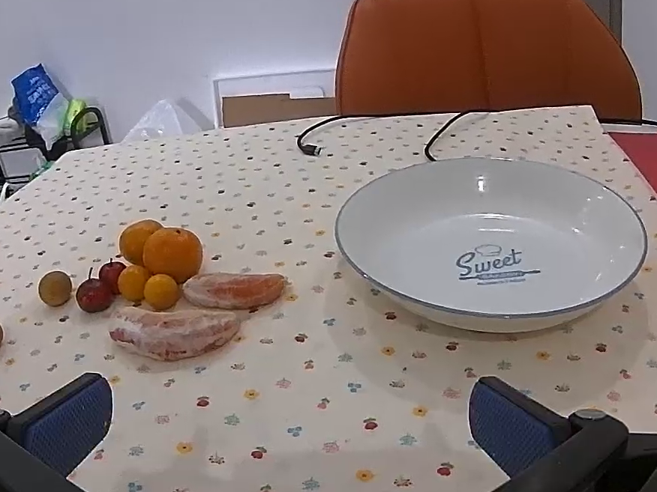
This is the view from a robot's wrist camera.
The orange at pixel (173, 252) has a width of 43 mm.
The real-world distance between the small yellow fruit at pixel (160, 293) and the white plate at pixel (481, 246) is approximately 227 mm.
